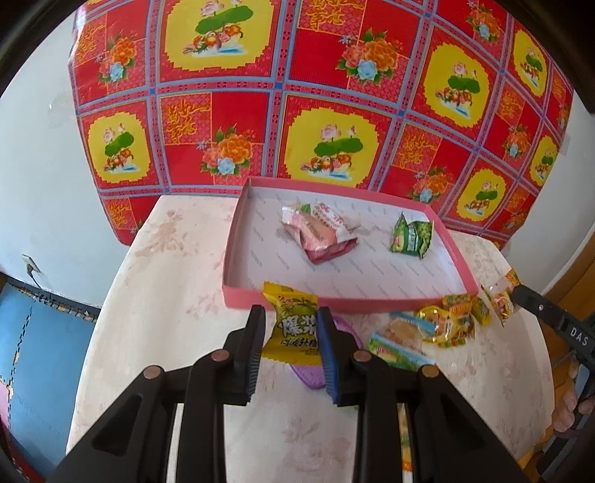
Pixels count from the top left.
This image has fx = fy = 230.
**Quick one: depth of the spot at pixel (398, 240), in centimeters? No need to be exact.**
Roughly 26 cm

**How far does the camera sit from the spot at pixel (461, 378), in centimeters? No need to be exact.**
Roughly 15 cm

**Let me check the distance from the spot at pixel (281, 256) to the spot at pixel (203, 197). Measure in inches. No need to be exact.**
Roughly 6 in

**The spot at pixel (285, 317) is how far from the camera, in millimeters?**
Roughly 116 mm

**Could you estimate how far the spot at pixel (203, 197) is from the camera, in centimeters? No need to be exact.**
Roughly 29 cm

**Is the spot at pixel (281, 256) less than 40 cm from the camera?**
Yes

